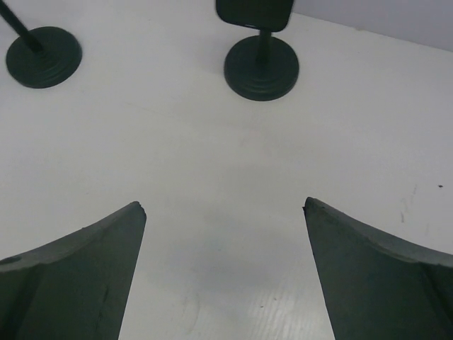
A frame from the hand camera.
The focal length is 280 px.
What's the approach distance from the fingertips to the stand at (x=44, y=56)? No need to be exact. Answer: Close to 13 in.
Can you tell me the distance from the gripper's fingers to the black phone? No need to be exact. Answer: I estimate 9 in.
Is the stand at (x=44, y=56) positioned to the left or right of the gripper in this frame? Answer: left
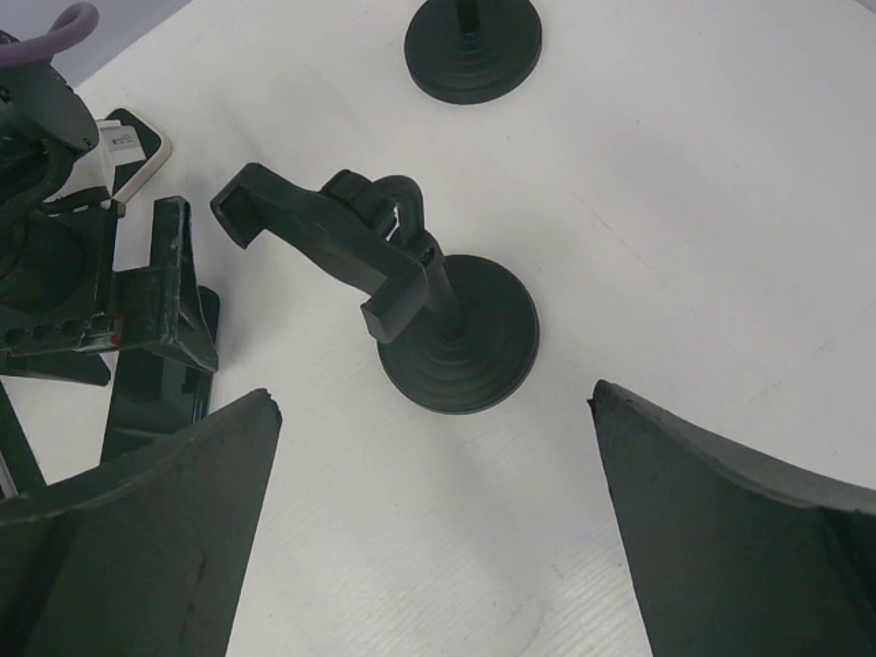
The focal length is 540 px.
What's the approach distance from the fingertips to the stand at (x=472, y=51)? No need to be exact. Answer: Close to 14 in.
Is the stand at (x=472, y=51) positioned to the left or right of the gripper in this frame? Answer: right
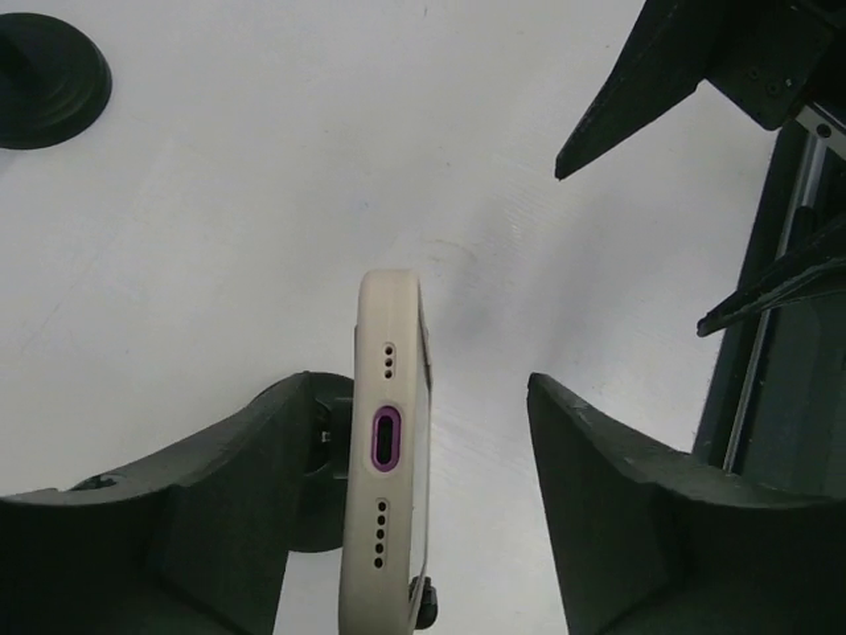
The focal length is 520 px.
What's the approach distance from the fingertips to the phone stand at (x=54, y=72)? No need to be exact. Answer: Close to 12 in.
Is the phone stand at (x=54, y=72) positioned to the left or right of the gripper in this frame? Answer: left
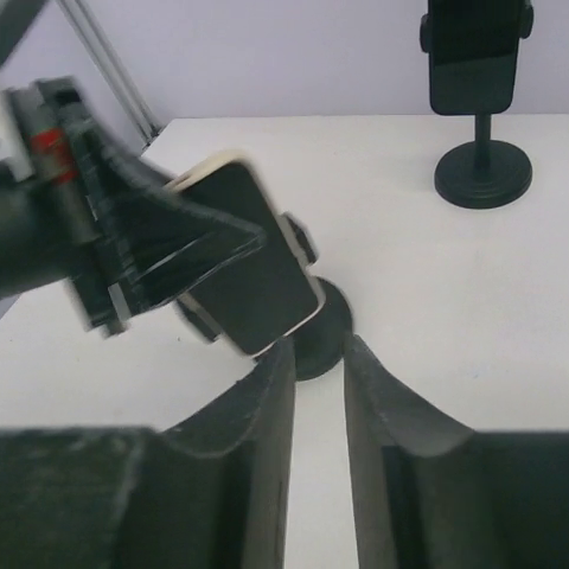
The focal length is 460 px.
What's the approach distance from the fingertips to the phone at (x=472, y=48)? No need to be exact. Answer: Close to 13 in.
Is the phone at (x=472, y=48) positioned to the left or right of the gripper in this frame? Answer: right
